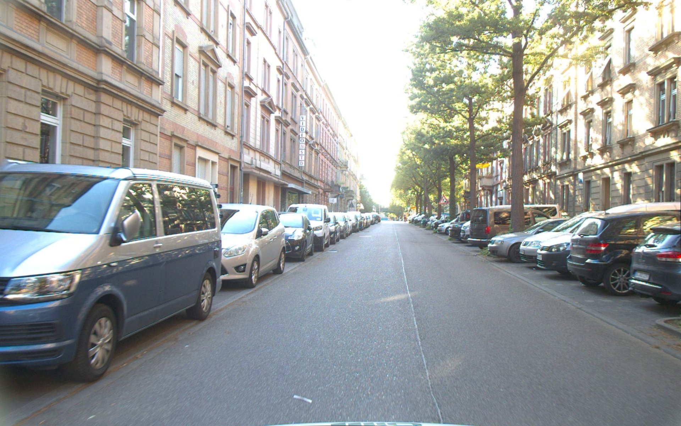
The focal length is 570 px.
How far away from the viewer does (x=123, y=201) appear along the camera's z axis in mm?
5719

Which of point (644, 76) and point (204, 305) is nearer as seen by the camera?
point (204, 305)

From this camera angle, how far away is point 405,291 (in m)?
11.5

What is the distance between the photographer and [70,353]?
475 cm

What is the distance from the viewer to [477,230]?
24.8 meters

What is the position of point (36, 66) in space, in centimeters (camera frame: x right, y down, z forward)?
(-701, -308, 1295)

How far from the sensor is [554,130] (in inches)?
1641

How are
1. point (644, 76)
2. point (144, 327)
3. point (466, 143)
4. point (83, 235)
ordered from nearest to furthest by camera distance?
point (83, 235) < point (144, 327) < point (644, 76) < point (466, 143)

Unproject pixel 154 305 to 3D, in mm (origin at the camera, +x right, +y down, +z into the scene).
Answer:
(-2066, 989, 6188)

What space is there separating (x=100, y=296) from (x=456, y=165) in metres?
43.5

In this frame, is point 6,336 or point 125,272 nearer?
point 6,336

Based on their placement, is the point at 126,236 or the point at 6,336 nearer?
the point at 6,336

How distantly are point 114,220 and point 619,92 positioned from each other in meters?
29.6

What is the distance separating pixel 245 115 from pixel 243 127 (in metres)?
1.00

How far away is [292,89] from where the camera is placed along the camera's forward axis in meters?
45.7

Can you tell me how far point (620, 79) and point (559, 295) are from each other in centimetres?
2265

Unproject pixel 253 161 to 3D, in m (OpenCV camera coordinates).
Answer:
(-5.26, -2.60, 32.65)

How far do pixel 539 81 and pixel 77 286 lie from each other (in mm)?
24674

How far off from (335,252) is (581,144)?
69.6 feet

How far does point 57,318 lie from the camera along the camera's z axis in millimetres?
4625

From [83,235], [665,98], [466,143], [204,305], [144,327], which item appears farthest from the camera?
[466,143]

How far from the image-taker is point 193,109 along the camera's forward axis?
23.3 meters

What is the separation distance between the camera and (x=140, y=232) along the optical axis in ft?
18.4
